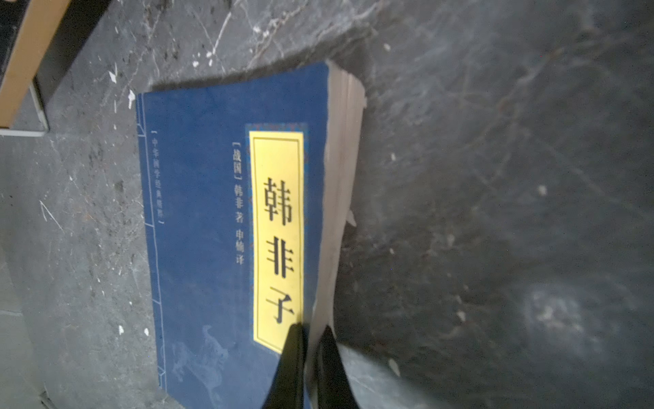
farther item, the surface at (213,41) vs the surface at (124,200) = surface at (124,200)
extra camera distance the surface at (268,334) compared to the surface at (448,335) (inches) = 1
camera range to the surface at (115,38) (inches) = 6
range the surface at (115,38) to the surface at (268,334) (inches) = 7
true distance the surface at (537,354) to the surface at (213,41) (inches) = 6
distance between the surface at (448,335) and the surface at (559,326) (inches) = 1
